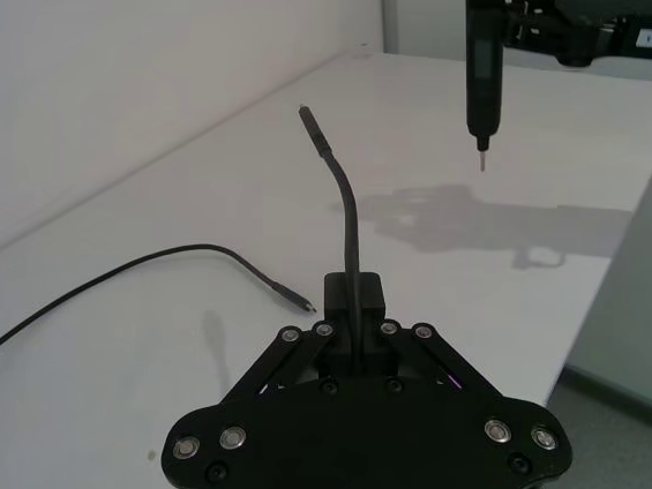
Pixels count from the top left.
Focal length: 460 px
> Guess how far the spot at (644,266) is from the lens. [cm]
Around 73.5cm.
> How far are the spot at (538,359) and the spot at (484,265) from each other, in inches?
It's about 3.6in.
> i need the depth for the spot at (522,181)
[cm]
The depth is 44.2cm.
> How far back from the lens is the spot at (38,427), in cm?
The depth is 28.6cm.
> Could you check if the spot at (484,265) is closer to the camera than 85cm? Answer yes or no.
Yes.
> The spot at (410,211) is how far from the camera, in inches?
Approximately 16.8in.
